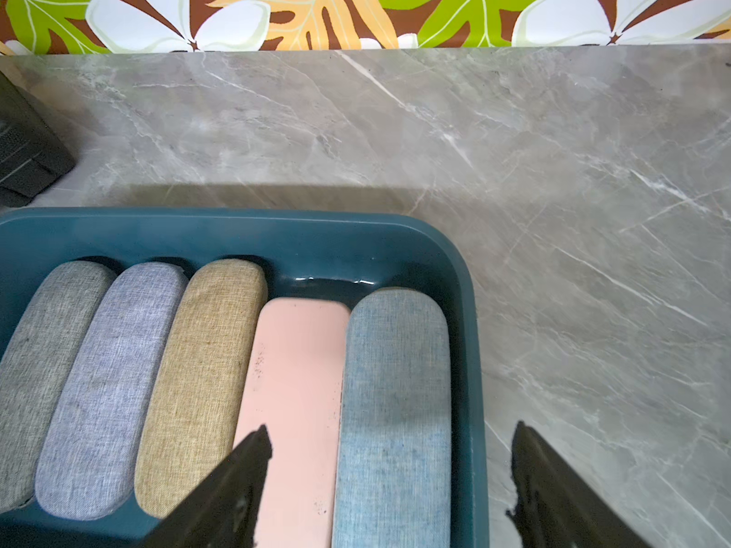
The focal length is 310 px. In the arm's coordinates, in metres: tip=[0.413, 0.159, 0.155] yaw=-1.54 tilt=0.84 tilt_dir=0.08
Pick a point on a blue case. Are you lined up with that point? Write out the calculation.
Blue case: pixel (396, 374)
Spot straight below the gripper: (392, 431)
Gap right in the image ≈ 0.003 m
Gap up in the image ≈ 0.026 m
Image right, in the arm's axes = (cos(yaw), sin(yaw)) = (cos(-1.54), sin(-1.54)) = (0.031, -1.000)
Image up, in the arm's axes = (-sin(yaw), cos(yaw)) = (1.000, 0.031)
Move = gap right × image right + gap up × image up = 0.003 × (0.031, -1.000) + 0.026 × (1.000, 0.031) = (0.026, -0.002) m
New position = tip + move = (0.413, 0.159) + (0.026, -0.002) = (0.439, 0.157) m
Distance to move = √(0.026² + (-0.002)²) = 0.026 m
Lined up (within 0.02 m)? 0.026 ≥ 0.02, so no
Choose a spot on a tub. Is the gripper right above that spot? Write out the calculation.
Tub: pixel (214, 220)
Spot straight below the gripper: (392, 431)
Gap right in the image ≈ -0.120 m
Gap up in the image ≈ 0.120 m
Image right, in the arm's axes = (cos(yaw), sin(yaw)) = (cos(-1.54), sin(-1.54)) = (0.031, -1.000)
Image up, in the arm's axes = (-sin(yaw), cos(yaw)) = (1.000, 0.031)
Move = gap right × image right + gap up × image up = -0.120 × (0.031, -1.000) + 0.120 × (1.000, 0.031) = (0.116, 0.124) m
New position = tip + move = (0.413, 0.159) + (0.116, 0.124) = (0.529, 0.283) m
Distance to move = √(0.116² + 0.124²) = 0.170 m
Lined up (within 0.02 m)? 0.170 ≥ 0.02, so no
